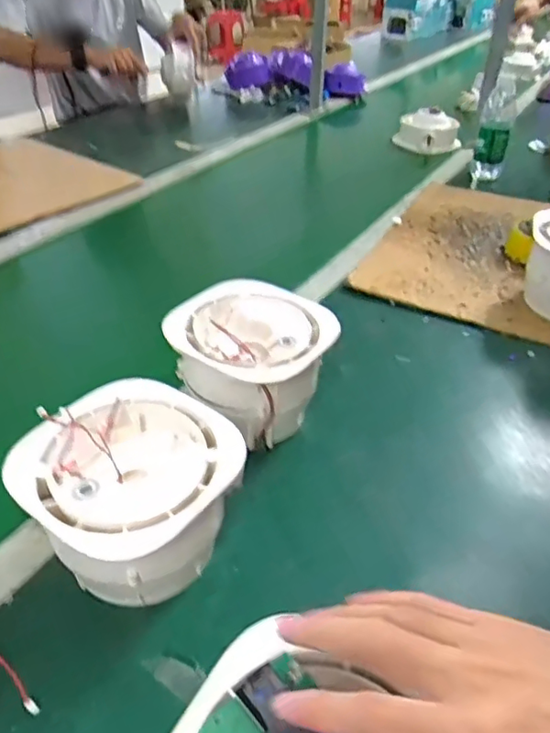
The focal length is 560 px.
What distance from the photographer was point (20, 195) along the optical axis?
1013 mm

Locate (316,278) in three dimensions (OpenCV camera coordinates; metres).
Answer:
(0.059, -0.125, 0.794)

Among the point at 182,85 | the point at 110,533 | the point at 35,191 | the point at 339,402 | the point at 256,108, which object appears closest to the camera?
the point at 110,533

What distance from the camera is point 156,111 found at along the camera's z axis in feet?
5.676

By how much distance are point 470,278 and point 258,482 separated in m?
0.472

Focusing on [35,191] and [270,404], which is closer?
[270,404]

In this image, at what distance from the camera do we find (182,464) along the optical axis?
1.298 ft

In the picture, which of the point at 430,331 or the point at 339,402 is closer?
the point at 339,402

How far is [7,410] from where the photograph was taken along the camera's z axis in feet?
3.657

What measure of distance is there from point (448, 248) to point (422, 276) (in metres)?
0.125

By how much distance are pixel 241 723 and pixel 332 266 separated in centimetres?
65.8

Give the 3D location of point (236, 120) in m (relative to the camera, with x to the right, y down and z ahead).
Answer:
(-0.119, -0.771, 1.745)

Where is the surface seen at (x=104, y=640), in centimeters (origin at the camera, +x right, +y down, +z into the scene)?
(-11.8, 18.9, 38.4)

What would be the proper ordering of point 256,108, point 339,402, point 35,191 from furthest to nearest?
point 256,108
point 35,191
point 339,402

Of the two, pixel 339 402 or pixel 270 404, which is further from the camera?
pixel 339 402

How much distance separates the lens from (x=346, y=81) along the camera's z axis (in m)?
1.692

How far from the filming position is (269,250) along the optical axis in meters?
1.945

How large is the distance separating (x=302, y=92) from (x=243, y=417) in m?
1.469

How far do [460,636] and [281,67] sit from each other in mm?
1829

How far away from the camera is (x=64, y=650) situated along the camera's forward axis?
377 millimetres

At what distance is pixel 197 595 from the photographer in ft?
1.335

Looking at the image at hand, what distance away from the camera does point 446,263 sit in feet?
2.730

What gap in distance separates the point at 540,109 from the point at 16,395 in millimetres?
2066
